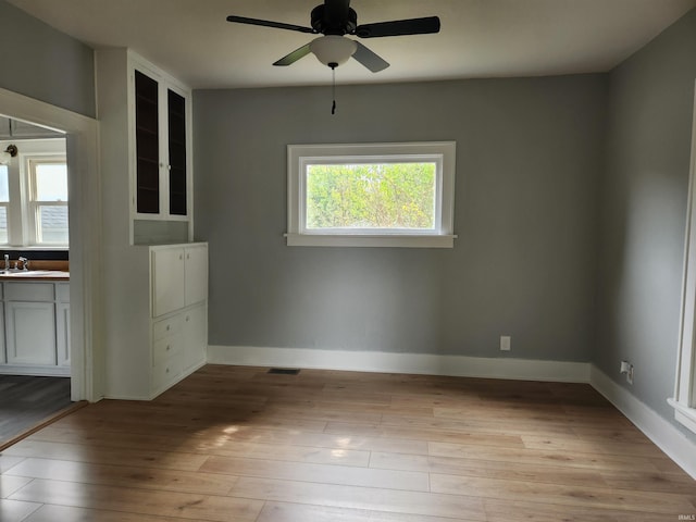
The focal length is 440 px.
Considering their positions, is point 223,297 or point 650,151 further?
point 223,297

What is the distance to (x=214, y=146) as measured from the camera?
13.2 ft

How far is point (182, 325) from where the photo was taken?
3709mm

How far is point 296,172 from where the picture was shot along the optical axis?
3947 mm

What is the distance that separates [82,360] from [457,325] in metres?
2.95

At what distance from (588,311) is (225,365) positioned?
322 cm

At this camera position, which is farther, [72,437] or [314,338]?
[314,338]

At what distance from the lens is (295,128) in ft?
12.9

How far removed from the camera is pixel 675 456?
2461 mm

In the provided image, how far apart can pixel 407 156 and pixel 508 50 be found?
1113 millimetres

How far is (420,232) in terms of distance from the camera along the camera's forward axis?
152 inches

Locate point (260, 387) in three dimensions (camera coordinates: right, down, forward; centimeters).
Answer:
(-71, 102, 355)

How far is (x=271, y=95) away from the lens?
3928 millimetres

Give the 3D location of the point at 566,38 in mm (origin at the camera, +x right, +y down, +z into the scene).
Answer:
(1415, -1443, 2855)

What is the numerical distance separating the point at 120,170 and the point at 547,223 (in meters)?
3.36

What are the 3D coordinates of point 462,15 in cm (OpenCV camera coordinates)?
(66, -142, 255)

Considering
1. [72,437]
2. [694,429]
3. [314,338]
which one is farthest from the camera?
[314,338]

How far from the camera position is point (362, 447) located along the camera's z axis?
2.59 m

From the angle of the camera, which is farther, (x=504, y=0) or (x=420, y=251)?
(x=420, y=251)

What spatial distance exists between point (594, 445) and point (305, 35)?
311 centimetres

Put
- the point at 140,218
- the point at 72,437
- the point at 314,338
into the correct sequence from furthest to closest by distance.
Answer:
the point at 314,338 > the point at 140,218 > the point at 72,437

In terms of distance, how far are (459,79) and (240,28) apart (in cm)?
187

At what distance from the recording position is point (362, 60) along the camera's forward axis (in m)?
2.48
